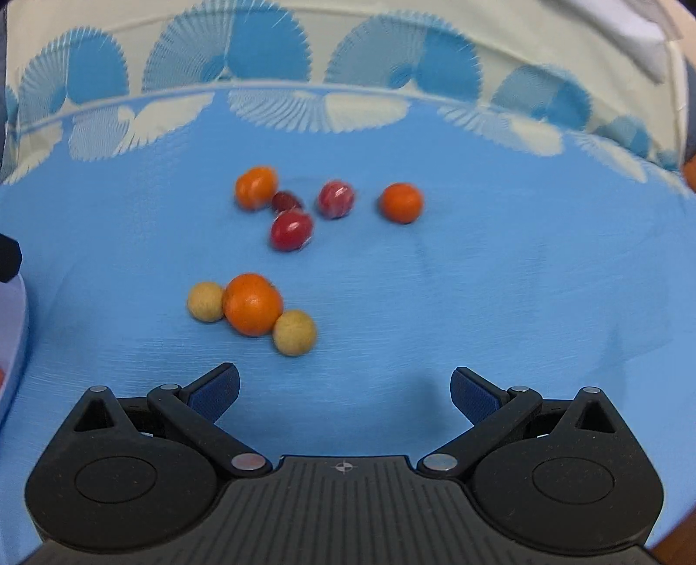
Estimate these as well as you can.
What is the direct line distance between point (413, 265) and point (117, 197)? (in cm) 30.6 cm
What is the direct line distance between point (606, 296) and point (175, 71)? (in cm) 64.6 cm
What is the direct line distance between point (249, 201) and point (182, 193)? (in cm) 8.4 cm
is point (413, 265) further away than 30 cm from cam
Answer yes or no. No
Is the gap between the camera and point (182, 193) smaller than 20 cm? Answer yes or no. No
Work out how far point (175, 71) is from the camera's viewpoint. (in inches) 14.9 in
